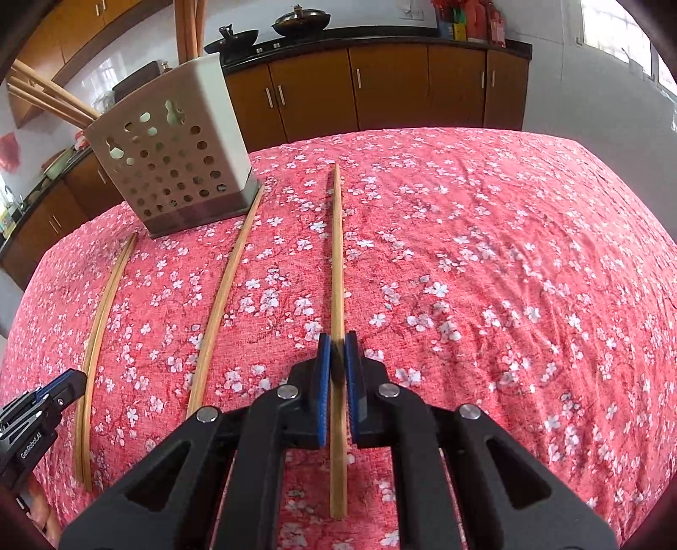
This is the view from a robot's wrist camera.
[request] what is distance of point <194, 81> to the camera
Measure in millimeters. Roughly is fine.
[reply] 115 millimetres
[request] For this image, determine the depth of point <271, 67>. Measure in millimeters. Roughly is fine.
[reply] 861 millimetres
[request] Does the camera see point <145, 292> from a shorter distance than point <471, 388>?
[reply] No
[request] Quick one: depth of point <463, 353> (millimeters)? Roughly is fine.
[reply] 111 millimetres
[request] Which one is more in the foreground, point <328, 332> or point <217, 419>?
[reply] Point <217, 419>
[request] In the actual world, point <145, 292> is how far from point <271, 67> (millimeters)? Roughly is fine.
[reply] 1173 millimetres
